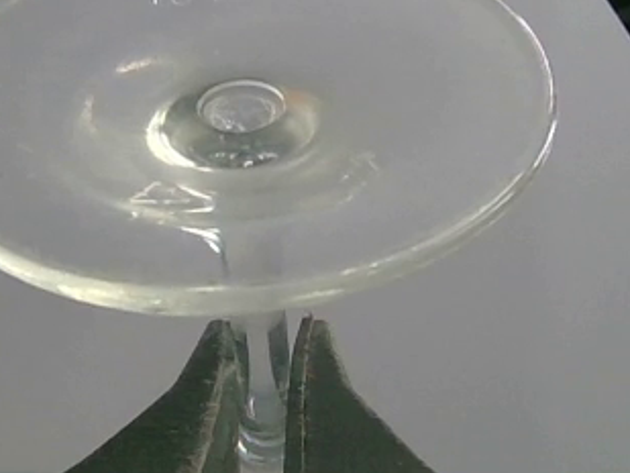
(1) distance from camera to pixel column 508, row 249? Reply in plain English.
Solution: Somewhere near 646mm.
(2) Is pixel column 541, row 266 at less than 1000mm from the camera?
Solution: Yes.
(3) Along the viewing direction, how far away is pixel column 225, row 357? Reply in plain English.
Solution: 123mm from the camera.
